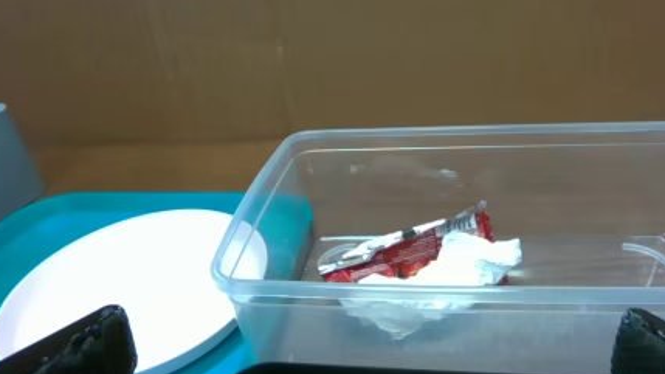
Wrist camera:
(1) Figure out the depth difference between point (648, 11) and the closer point (304, 138)
Answer in cm.
Solution: 11.1 centimeters
(2) Is point (166, 249) nearer to the point the photo was taken from than point (493, 58)?
Solution: yep
(3) Estimate the true distance between point (194, 53) and point (410, 76). Answer in cm.
Solution: 26.4 centimeters
